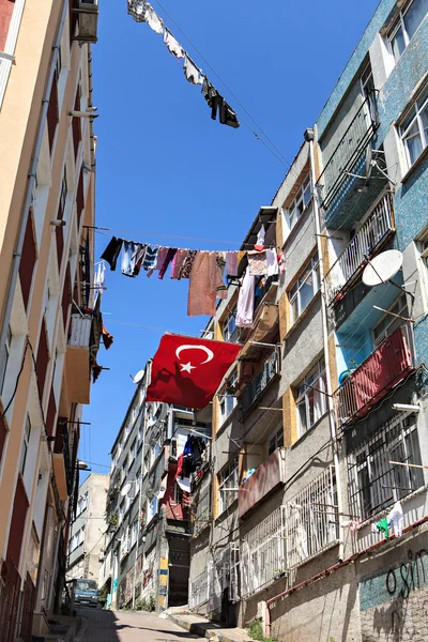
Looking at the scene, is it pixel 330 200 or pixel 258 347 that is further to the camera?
pixel 258 347

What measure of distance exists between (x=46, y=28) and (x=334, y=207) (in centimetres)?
862

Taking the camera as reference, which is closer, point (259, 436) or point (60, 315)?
point (60, 315)

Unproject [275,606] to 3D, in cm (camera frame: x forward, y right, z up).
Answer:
(1639, 148, -688)

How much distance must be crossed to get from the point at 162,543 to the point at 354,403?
73.9 feet

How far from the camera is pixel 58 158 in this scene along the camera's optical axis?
1345 centimetres

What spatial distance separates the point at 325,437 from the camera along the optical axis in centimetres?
1548

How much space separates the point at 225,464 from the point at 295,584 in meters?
8.75

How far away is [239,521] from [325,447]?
269 inches

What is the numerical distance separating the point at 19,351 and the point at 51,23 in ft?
18.3

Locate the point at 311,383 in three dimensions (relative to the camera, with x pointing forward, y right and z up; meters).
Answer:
(17.30, 2.49, -1.59)

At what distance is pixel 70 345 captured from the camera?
1744 cm

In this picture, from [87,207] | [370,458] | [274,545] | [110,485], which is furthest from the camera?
[110,485]

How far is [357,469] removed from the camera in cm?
1364

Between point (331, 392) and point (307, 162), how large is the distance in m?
7.72

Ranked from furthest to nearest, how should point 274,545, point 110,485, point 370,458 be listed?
point 110,485 > point 274,545 > point 370,458

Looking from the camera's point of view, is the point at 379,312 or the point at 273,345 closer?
the point at 379,312

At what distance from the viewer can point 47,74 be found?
11352 mm

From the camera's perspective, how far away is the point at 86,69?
17078 millimetres

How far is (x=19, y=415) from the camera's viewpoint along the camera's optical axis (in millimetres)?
10883

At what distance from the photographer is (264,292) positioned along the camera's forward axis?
22.6 m

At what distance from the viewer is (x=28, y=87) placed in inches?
406

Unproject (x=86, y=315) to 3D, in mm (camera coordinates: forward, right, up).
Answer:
(18344, -3451, 159)
